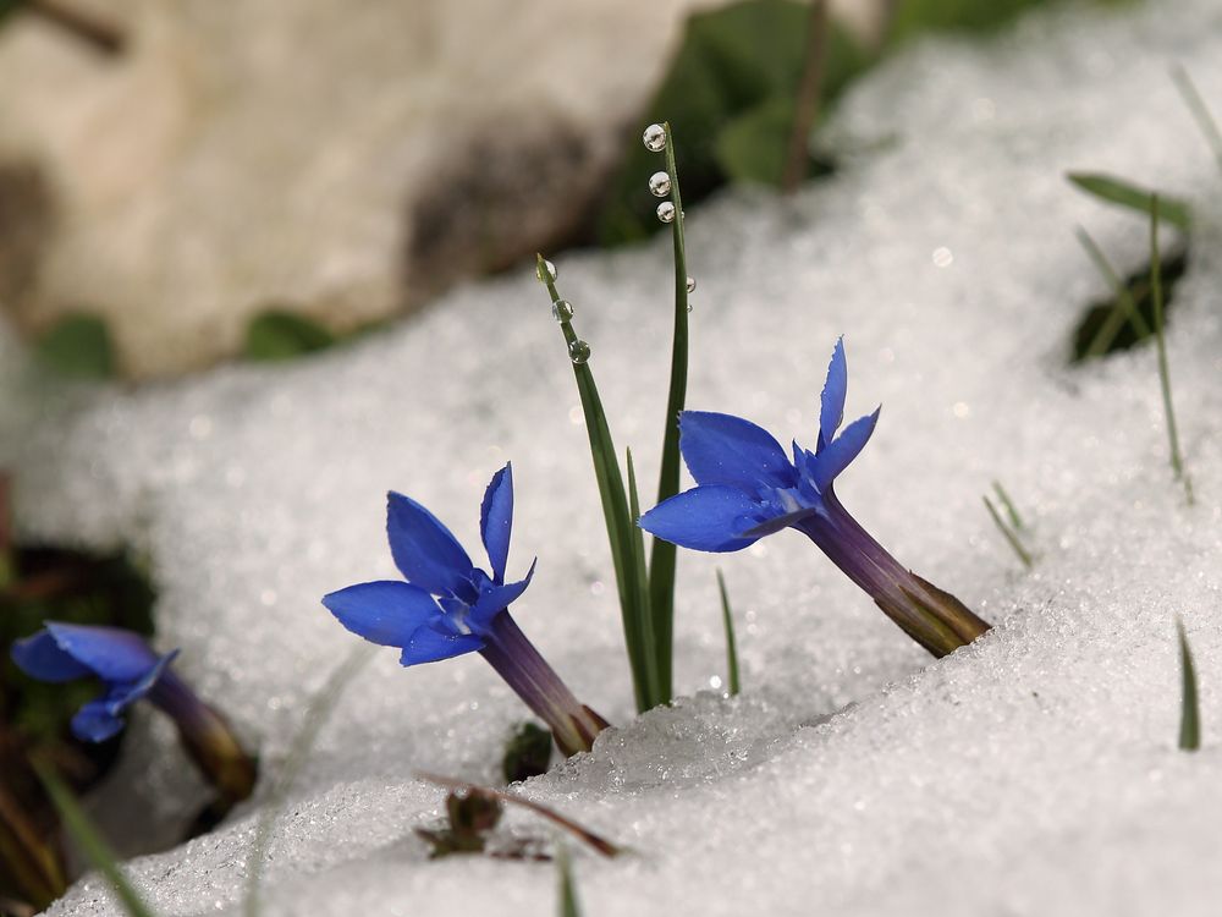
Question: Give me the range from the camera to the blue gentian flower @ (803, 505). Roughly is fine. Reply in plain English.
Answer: The camera is 7 inches from the blue gentian flower @ (803, 505).

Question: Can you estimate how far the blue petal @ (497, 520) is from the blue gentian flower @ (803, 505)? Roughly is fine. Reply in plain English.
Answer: Roughly 1 inch.

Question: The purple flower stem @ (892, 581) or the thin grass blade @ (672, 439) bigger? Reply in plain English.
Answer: The thin grass blade, by longest dimension.

